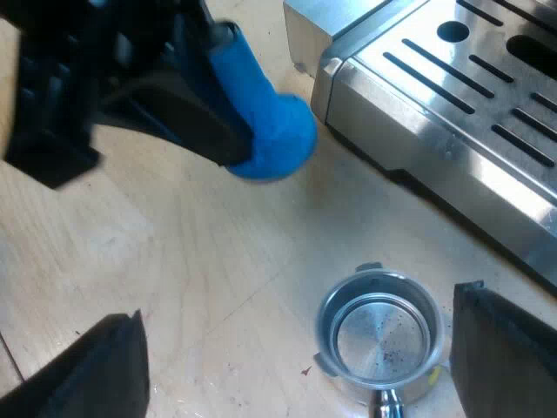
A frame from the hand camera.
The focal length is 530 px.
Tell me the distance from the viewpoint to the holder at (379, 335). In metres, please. About 0.270 metres.
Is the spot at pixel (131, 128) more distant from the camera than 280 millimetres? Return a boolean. False
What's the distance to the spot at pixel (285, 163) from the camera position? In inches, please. About 9.8 inches.
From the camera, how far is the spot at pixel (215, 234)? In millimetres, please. About 331 millimetres.
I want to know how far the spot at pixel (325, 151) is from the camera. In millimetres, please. About 355 millimetres.
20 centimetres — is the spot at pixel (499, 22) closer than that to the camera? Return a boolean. False
